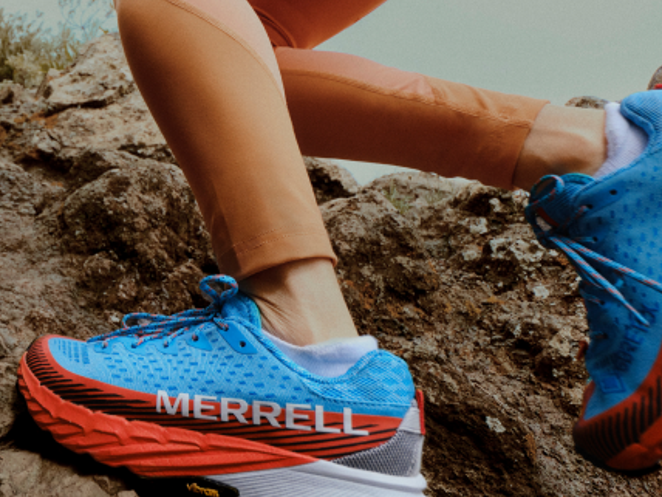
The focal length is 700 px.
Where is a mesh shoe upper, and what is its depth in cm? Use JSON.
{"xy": [234, 370], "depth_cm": 43.6}
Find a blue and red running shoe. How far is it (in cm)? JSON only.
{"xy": [248, 425], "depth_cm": 42.9}
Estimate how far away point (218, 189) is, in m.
0.430
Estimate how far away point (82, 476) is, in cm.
44.8
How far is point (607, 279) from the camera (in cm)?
44.2
